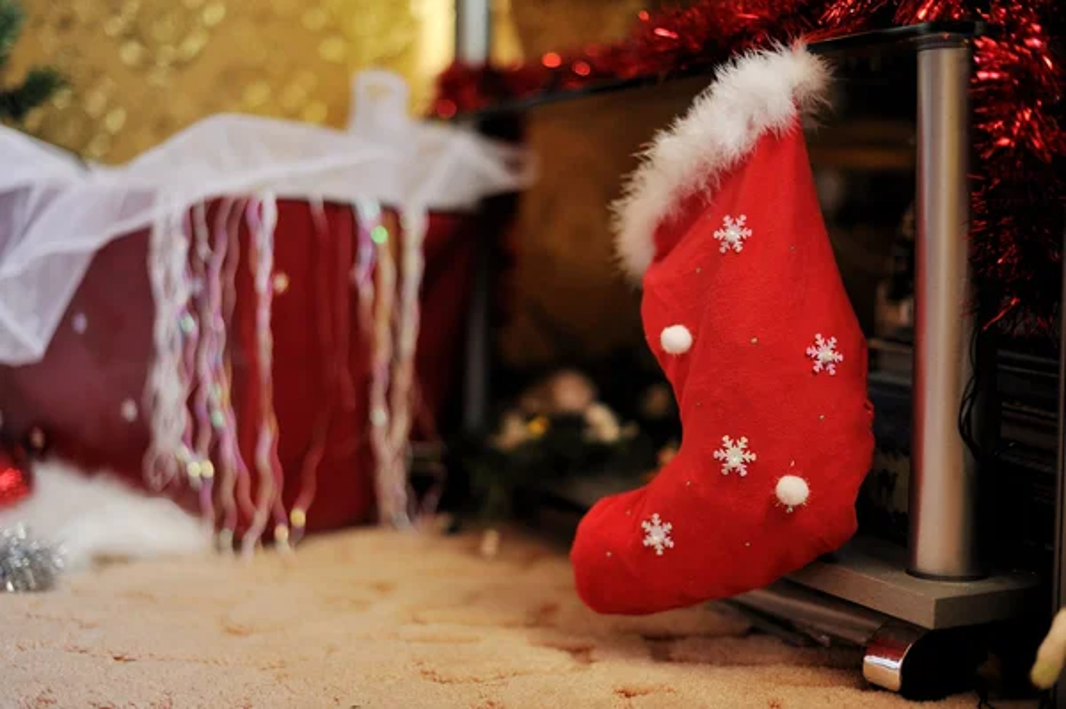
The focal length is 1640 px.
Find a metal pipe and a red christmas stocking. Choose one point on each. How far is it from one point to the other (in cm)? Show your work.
Metal pipe: pixel (940, 320), depth ≈ 115.6 cm
Red christmas stocking: pixel (738, 356), depth ≈ 117.3 cm
Gap in the image plane ≈ 14.3 cm
Depth gap = 117.3 - 115.6 = 1.7 cm
Straight-line distance = √(gap in the image plane² + depth gap²) = √(14.3² + 1.7²) = 14.4 cm
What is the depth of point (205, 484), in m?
1.49
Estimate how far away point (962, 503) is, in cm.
116.1
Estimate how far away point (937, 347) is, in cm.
115.8
